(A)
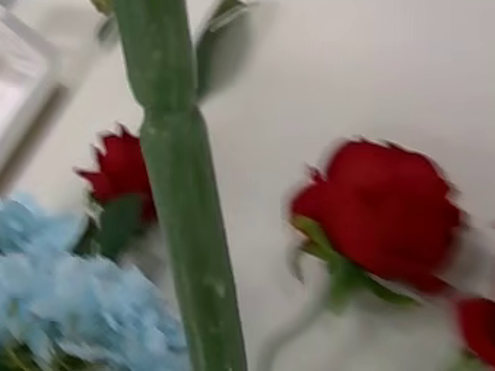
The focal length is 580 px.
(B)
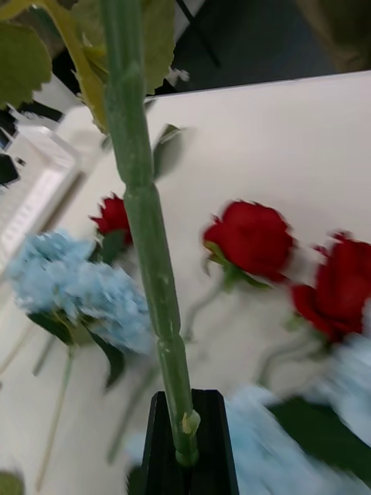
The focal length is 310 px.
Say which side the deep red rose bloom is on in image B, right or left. right
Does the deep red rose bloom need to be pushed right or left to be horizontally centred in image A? left
